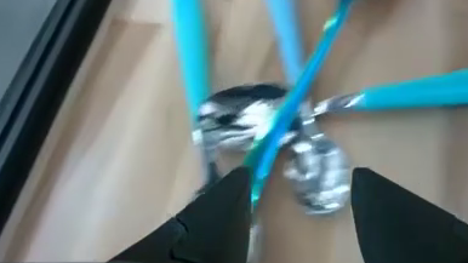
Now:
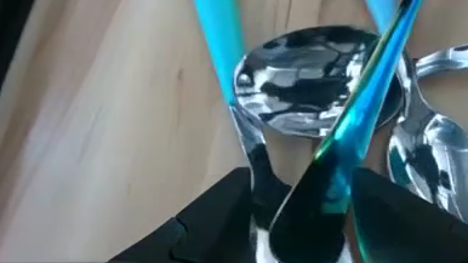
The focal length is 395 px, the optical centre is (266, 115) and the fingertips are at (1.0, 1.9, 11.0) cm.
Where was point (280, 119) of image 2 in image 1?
[225, 138]
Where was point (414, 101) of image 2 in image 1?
[310, 131]
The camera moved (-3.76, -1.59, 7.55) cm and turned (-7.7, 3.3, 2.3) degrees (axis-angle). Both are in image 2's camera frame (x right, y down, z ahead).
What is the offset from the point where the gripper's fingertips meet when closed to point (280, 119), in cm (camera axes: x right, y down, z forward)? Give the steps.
In image 1: (225, 138)
Lens distortion: small
Without the rotation = (225, 138) rotated by (7.7, -3.3, -2.3) degrees = (202, 87)
Shift in x = 202 - 280 = -78 px
Pixels from centre = 202 - 266 = -64 px
Depth = (focal length * move right - pixels from centre * move ahead) / shift = (395 * (-3.76) - (-64) * 7.55) / (-78) = (-1485.2 - (-483.2)) / (-78) = -1002 / (-78) = 12.8 cm
Right of the camera = (x - centre x) * depth / focal length = (280 - 266) * 12.8 / 395 = 0.5 cm
Down from the camera = (y - centre y) * depth / focal length = (119 - 115) * 12.8 / 395 = 0.1 cm
Offset = (right, down, depth) - fingertips = (0.5, 0.1, 12.8) - (1.0, 1.9, 11.0) = (-0.5, -1.8, 1.8) cm
Would closing now pinch that exact spot? no
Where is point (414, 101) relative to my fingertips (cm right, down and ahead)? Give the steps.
In image 1: (310, 131)
Lens distortion: small
Without the rotation = (310, 131) rotated by (7.7, -3.3, -2.3) degrees = (287, 77)
Shift in x = 287 - 414 = -127 px
Pixels from centre = 287 - 266 = 21 px
Depth = (focal length * move right - pixels from centre * move ahead) / shift = (395 * (-3.76) - 21 * 7.55) / (-127) = (-1485.2 - 158.55) / (-127) = -1643.75 / (-127) = 12.9 cm
Right of the camera = (x - centre x) * depth / focal length = (414 - 266) * 12.9 / 395 = 4.8 cm
Down from the camera = (y - centre y) * depth / focal length = (101 - 115) * 12.9 / 395 = -0.5 cm
Offset = (right, down, depth) - fingertips = (4.8, -0.5, 12.9) - (1.0, 1.9, 11.0) = (3.8, -2.4, 1.9) cm
Would closing now pinch that exact spot? no
